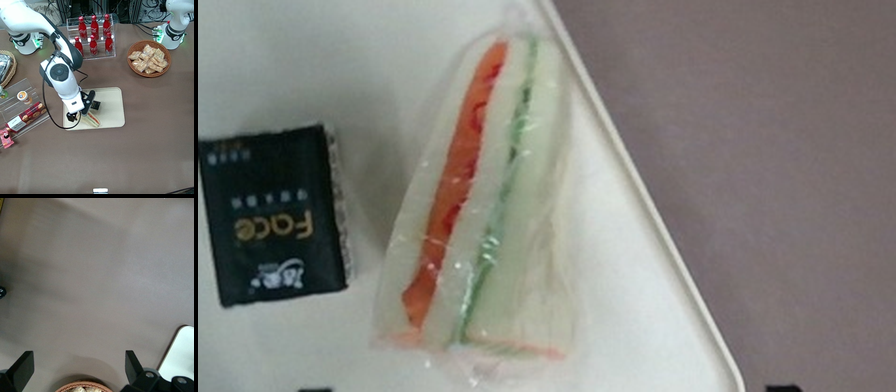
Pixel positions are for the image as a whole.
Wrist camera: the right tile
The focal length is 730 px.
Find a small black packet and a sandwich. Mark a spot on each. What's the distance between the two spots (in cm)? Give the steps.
Small black packet: at (270, 215), depth ≈ 30.5 cm
Sandwich: at (485, 208), depth ≈ 32.4 cm
Difference in the image plane ≈ 8.8 cm
Depth difference = 32.4 - 30.5 = 1.9 cm
Distance = √(difference in the image plane² + depth difference²) = √(8.8² + 1.9²) = 9.0 cm
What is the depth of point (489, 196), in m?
0.325
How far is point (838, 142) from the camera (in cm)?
35.7
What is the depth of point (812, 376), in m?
0.358
